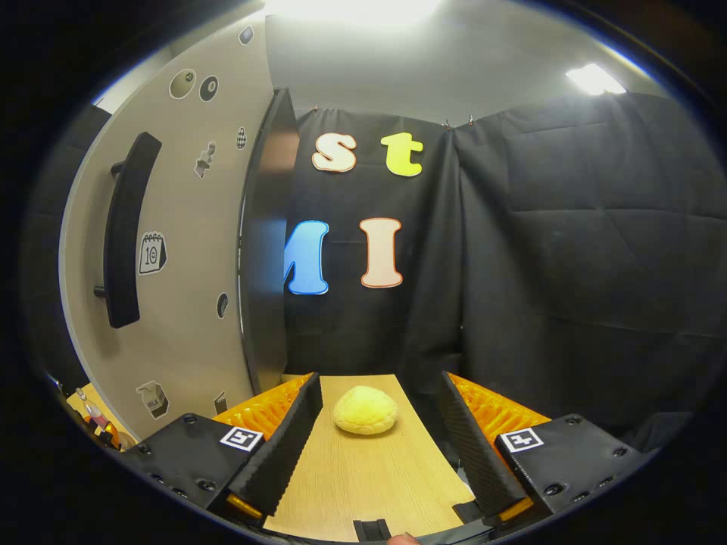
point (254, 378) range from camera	392 mm
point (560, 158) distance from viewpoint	483 mm
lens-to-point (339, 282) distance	920 mm
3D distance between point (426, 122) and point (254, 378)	1377 mm
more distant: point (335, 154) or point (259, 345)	point (335, 154)
